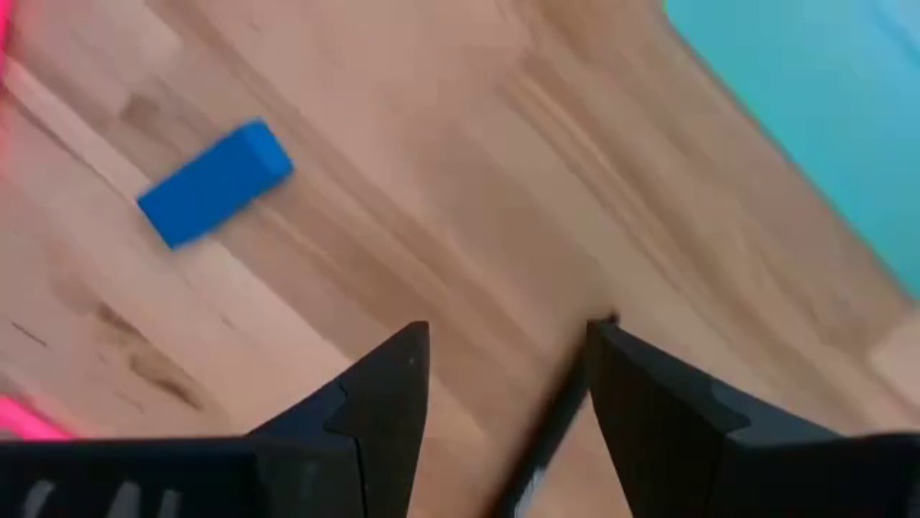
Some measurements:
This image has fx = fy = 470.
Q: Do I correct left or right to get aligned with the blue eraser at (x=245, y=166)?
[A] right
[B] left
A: B
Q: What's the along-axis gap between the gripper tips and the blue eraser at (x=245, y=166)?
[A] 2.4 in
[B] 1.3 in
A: A
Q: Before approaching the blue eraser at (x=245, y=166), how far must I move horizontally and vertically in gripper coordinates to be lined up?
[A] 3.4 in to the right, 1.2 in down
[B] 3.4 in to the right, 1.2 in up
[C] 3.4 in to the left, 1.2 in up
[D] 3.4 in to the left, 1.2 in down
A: C
